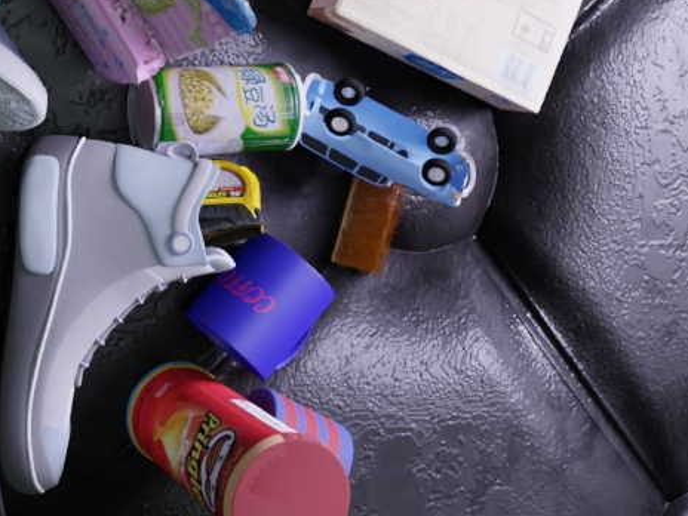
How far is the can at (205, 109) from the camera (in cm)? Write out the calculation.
Opposite edges: (128, 115), (304, 107)
Physical span ≈ 13.2 cm
Apparent span = √((304 - 128)² + (115 - 107)²) = 176 px
Focal length ≈ 1360 px
Distance = focal length × physical span / apparent span = 1360 × 13.2 / 176 = 102.0 cm
